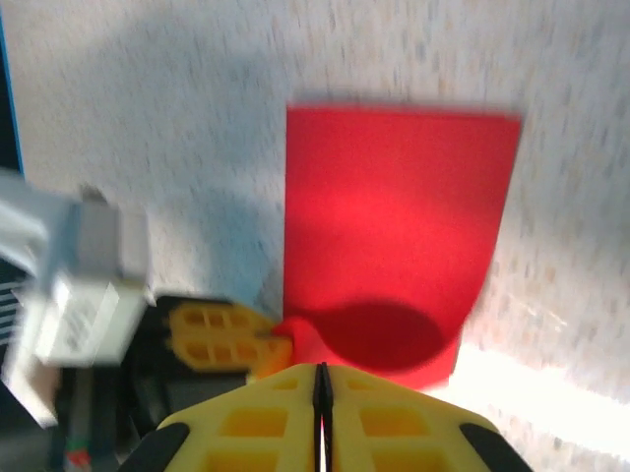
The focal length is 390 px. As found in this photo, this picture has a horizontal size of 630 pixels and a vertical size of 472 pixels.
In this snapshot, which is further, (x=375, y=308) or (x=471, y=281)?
(x=375, y=308)

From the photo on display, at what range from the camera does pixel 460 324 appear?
14.2cm

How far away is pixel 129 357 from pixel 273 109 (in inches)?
5.15

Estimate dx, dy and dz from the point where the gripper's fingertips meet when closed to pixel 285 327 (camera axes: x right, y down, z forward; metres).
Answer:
(-0.017, 0.010, 0.104)

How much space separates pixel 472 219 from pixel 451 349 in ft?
0.165

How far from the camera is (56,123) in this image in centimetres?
42.2

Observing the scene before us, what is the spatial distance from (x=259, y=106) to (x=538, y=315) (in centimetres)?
15.7

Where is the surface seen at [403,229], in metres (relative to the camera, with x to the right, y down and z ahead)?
(0.034, -0.004, 0.153)

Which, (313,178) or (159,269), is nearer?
(313,178)

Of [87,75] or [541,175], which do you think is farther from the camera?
[87,75]

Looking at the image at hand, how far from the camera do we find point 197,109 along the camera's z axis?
23.5 centimetres

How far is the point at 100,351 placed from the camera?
13.8 centimetres

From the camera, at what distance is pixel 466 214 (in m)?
0.135

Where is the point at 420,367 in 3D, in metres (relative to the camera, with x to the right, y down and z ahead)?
(0.042, 0.051, 0.155)

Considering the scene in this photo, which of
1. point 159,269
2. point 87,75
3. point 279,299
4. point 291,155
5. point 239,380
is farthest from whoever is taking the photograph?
point 87,75

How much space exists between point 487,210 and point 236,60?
0.499 feet

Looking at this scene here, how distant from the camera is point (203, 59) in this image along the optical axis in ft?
0.735

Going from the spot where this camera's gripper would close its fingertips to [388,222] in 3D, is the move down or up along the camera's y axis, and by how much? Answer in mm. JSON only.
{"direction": "up", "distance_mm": 42}

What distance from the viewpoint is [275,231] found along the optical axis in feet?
0.670

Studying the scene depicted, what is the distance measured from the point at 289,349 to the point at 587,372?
12.5 centimetres

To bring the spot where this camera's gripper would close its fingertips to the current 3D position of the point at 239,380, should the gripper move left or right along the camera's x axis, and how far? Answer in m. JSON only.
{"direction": "left", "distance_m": 0.034}

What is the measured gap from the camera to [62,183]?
1.436ft

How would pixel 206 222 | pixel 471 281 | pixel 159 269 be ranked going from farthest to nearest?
pixel 159 269
pixel 206 222
pixel 471 281

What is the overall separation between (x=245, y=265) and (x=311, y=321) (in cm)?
5.6

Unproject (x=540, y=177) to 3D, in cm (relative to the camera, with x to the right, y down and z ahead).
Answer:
(6.9, -1.9, 11.8)

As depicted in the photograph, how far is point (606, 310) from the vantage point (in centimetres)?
11.2

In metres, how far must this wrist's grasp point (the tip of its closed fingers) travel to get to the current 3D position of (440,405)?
0.033
